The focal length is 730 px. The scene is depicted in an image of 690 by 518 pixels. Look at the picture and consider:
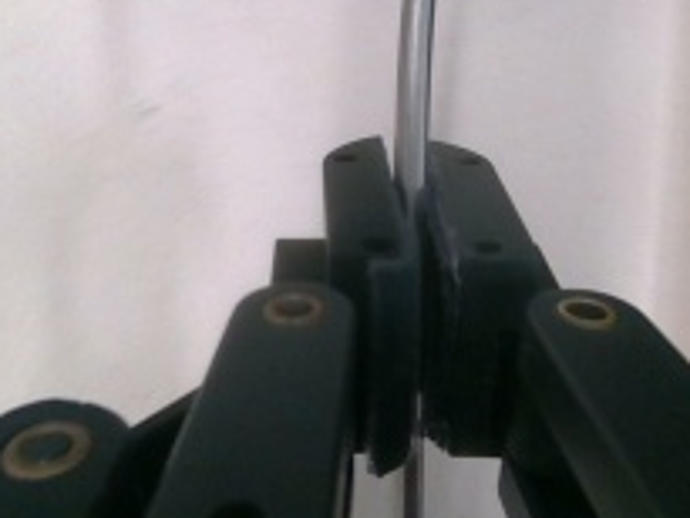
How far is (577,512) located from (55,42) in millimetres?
142

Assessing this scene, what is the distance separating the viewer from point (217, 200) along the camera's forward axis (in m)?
0.161

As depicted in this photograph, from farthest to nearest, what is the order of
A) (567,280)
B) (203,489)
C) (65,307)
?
(567,280), (65,307), (203,489)

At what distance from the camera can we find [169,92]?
0.163 metres

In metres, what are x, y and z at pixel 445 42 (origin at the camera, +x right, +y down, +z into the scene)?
(0.024, -0.052, 0.176)

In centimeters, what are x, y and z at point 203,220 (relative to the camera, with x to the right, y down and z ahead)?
(-3.1, -0.8, 16.0)

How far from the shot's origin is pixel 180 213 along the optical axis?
160mm

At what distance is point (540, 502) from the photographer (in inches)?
3.13

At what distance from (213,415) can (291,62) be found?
12.1 cm

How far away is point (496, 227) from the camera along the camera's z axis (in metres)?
0.090

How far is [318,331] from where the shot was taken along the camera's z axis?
0.075m

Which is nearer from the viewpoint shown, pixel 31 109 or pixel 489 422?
pixel 489 422

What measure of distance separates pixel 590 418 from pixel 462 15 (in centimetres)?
13.6

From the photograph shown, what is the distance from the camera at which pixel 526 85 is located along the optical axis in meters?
0.178

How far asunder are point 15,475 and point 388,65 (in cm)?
13.5

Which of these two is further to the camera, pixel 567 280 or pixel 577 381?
pixel 567 280

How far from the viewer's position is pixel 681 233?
176 mm

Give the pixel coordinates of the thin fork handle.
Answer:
[412,55]
